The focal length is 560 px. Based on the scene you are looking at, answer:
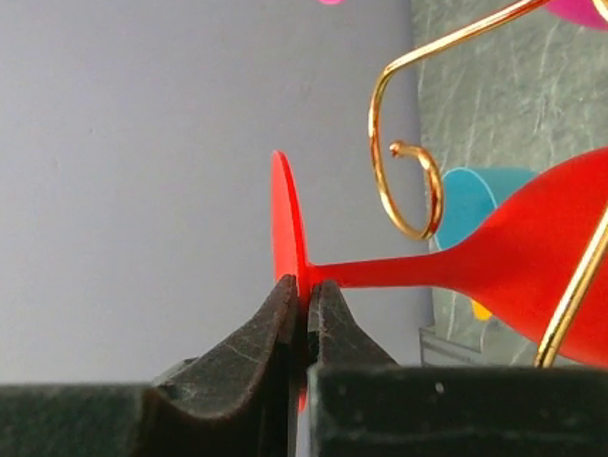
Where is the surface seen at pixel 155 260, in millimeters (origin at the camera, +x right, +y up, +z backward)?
(-172, -37, -658)

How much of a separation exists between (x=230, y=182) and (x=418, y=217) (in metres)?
0.266

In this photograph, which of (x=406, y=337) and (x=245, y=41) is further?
(x=406, y=337)

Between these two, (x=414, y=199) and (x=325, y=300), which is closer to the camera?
(x=325, y=300)

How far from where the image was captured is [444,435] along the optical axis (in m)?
0.032

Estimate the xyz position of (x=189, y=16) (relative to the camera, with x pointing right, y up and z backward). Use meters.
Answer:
(-0.137, 0.253, -0.670)

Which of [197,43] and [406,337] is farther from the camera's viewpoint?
[406,337]

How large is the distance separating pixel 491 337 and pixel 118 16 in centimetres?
57.0

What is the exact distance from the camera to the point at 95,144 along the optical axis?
0.636 meters

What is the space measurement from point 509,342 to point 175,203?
0.418 meters

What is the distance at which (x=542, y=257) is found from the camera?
15.6cm

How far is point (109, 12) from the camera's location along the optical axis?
0.640 m

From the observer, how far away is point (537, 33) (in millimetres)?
538

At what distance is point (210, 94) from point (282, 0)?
158 millimetres

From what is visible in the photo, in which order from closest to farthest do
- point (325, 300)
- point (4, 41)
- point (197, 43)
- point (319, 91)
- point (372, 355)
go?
1. point (372, 355)
2. point (325, 300)
3. point (4, 41)
4. point (197, 43)
5. point (319, 91)

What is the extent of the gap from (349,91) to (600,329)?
24.52 inches

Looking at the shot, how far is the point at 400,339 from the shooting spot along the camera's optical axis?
77.2cm

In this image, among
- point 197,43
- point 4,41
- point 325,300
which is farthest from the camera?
point 197,43

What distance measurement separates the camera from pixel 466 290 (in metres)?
0.167

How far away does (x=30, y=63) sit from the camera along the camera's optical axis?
613 millimetres

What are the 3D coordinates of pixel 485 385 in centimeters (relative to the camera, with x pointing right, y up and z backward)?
(1.1, -1.0, -3.4)

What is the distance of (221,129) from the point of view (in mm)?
684
